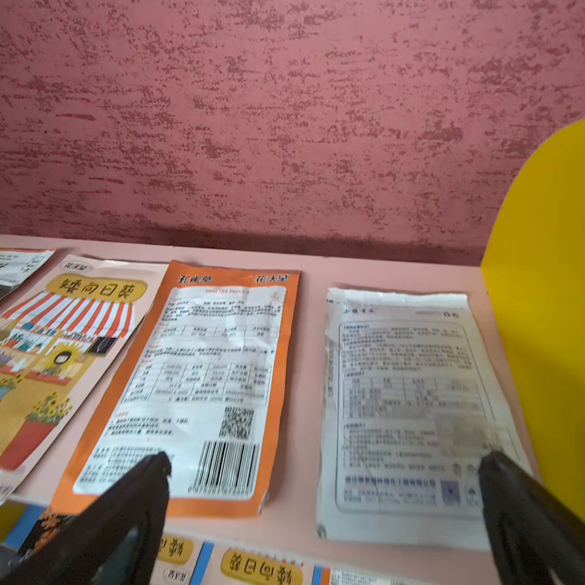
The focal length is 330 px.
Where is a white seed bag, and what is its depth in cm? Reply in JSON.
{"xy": [408, 404], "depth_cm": 18.8}
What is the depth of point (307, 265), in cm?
28.3
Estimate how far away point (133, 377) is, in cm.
20.6
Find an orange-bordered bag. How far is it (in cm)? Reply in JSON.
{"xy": [205, 385], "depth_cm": 19.9}
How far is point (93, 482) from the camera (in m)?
0.166
